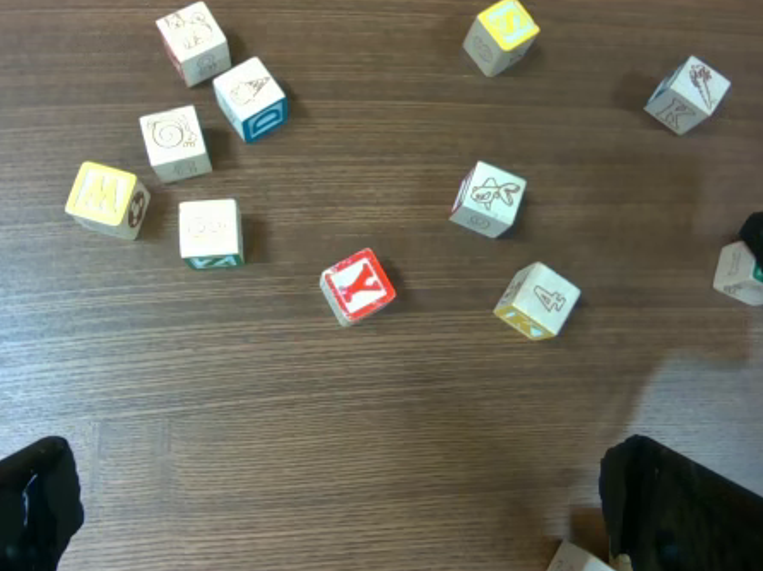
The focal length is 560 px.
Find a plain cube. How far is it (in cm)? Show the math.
Location: (252, 98)
Edges: (234, 69), (271, 131)
Span in pixels = sqrt((271 - 234)^2 + (131 - 69)^2) = 72 px
Physical span ≈ 4.0 cm
Depth = focal length * physical span / span in pixels = 560 * 4.0 / 72 = 31.1 cm
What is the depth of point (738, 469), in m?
0.319
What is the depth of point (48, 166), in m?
0.321
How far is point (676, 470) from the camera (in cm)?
8.0
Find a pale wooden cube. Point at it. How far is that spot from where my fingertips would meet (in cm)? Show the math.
Where the fingertips would meet: at (344, 466), depth ≈ 9.5 cm
Pale wooden cube: at (688, 94), depth ≈ 33.7 cm
Ahead = object depth - fingertip depth = 33.7 - 9.5 = 24.2 cm
Right of the fingertips ≈ 20.8 cm
Down from the fingertips ≈ -14.1 cm
Distance = sqrt(ahead^2 + right^2 + down^2) = sqrt(24.2^2 + 20.8^2 + (-14.1)^2) = 34.9 cm
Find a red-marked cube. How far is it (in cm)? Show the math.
Location: (354, 282)
Edges: (329, 302), (383, 272)
Span in pixels = sqrt((383 - 329)^2 + (302 - 272)^2) = 62 px
Physical span ≈ 3.2 cm
Depth = focal length * physical span / span in pixels = 560 * 3.2 / 62 = 28.9 cm
